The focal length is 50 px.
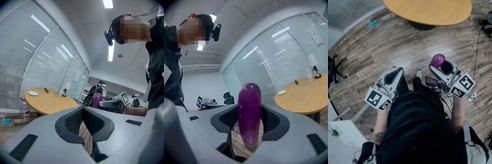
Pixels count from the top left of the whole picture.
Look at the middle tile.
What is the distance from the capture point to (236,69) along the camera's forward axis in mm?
1894

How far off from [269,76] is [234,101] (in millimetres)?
2026

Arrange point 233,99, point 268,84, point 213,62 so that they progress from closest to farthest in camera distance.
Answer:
point 268,84, point 233,99, point 213,62

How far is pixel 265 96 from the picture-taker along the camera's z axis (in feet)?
4.55

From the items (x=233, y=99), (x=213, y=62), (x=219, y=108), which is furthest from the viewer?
(x=213, y=62)

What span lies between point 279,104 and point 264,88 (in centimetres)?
90.2

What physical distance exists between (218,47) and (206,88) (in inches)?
85.83

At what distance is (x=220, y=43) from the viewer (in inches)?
74.42

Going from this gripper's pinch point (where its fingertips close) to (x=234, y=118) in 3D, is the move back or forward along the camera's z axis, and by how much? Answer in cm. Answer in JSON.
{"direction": "back", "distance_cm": 2.9}

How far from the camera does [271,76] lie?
3.908 ft

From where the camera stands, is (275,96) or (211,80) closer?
(275,96)

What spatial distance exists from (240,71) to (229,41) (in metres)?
1.62

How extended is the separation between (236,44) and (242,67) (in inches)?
40.18

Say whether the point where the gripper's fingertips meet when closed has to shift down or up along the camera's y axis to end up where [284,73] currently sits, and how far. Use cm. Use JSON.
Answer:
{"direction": "up", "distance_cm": 27.1}

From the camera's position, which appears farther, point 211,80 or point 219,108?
point 211,80

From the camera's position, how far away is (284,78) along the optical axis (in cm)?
99.7

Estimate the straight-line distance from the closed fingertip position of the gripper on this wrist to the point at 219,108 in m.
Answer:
0.06

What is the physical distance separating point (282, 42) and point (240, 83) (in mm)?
1889

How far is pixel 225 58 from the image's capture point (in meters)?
2.21

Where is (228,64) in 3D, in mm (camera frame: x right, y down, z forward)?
(-829, -784, 2122)

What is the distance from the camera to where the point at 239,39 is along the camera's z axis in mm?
1551

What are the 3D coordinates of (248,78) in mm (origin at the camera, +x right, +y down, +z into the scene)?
(81, -115, 1639)

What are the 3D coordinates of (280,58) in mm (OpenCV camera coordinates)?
(840, -602, 959)

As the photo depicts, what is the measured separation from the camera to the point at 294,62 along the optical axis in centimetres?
77.1

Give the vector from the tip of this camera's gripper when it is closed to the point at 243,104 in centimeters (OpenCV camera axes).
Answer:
(-0.8, -1.6, -3.5)

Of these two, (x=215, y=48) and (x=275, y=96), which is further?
(x=215, y=48)

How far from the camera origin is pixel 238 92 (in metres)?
2.06
